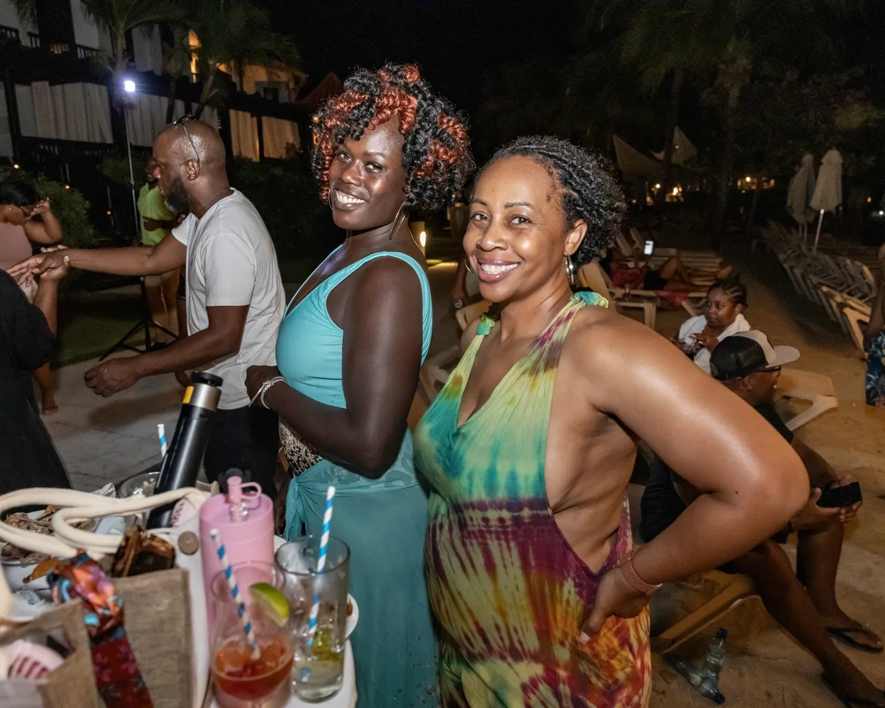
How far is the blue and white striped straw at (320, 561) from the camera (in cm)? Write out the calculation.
Opposite edges: (331, 486), (311, 635)
True size ≈ 30.9 cm
Size in pixels = √((331 − 311)² + (635 − 486)²) = 150 px
Focal length ≈ 630 px
Distance from the camera = focal length × true size ÷ size in pixels = 630 × 30.9 ÷ 150 = 129.8 cm
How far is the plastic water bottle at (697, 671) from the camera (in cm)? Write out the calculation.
Opposite edges: (719, 628), (719, 704)
True size ≈ 36.1 cm
Size in pixels = 704 − 628 = 76 px
Distance from the camera = focal length × true size ÷ size in pixels = 630 × 36.1 ÷ 76 = 299.2 cm
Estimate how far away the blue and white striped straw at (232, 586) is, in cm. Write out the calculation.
Opposite edges: (213, 528), (258, 659)
True size ≈ 23.8 cm
Size in pixels = √((258 − 213)² + (659 − 528)²) = 139 px
Distance from the camera = focal length × true size ÷ size in pixels = 630 × 23.8 ÷ 139 = 107.9 cm
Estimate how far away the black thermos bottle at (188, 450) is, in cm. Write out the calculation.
Opposite edges: (208, 373), (162, 528)
True size ≈ 33.6 cm
Size in pixels = √((208 − 162)² + (528 − 373)²) = 162 px
Distance from the camera = focal length × true size ÷ size in pixels = 630 × 33.6 ÷ 162 = 130.7 cm
